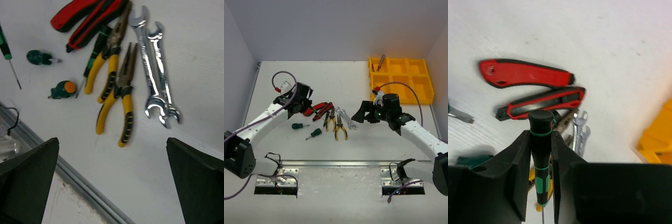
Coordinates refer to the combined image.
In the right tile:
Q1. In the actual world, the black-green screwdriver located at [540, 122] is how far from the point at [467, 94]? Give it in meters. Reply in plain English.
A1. A string stretched from the black-green screwdriver located at [540, 122] to the point at [467, 94] would measure 0.152 meters.

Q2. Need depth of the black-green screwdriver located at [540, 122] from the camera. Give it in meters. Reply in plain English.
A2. The distance from the camera to the black-green screwdriver located at [540, 122] is 0.133 meters.

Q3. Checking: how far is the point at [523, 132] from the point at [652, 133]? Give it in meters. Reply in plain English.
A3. The distance of the point at [523, 132] from the point at [652, 133] is about 0.426 meters.

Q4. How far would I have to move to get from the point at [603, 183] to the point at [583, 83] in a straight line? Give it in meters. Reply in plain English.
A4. A straight line from the point at [603, 183] to the point at [583, 83] would be 0.310 meters long.

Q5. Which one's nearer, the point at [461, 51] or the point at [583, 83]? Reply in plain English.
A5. Weighing the point at [461, 51] against the point at [583, 83] for camera distance, the nearer is the point at [461, 51].

